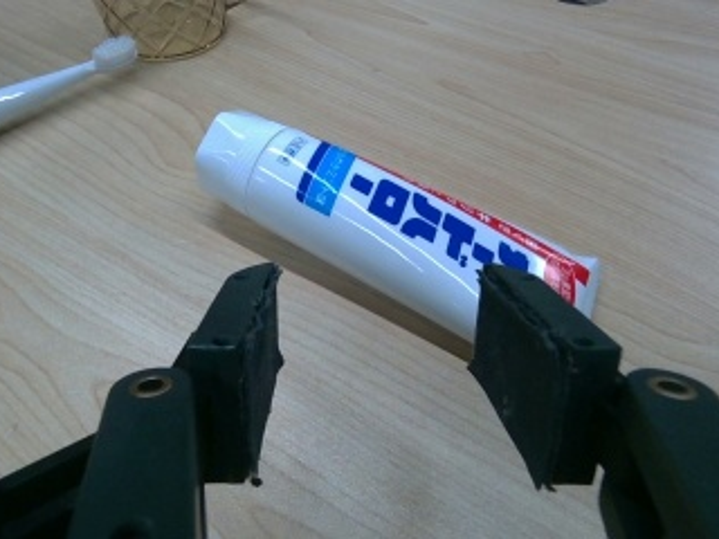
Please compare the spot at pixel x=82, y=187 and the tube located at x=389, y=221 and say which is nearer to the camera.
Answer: tube located at x=389, y=221
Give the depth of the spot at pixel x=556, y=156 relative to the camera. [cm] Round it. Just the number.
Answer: 24
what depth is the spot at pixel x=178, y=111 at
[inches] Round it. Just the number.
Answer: 10
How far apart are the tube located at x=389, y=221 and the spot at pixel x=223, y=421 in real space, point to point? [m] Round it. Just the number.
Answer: 0.11
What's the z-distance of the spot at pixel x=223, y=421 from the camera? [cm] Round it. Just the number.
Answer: 7
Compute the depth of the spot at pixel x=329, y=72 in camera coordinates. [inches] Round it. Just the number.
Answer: 11
